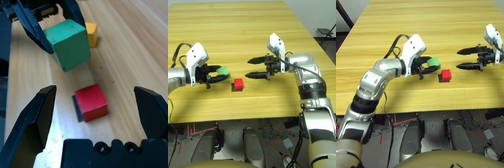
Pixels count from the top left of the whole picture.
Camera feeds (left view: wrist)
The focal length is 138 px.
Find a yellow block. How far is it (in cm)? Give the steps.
Position in the image: (91, 33)
Opposite edges: (90, 22), (95, 46)
Size in pixels = √((95 − 90)² + (46 − 22)²) = 25 px
Physical size ≈ 5.6 cm
Distance = focal length × physical size ÷ size in pixels = 138 × 5.6 ÷ 25 = 30.9 cm
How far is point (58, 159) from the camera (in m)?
0.200
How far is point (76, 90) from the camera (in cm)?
26.6
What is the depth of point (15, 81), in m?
0.291
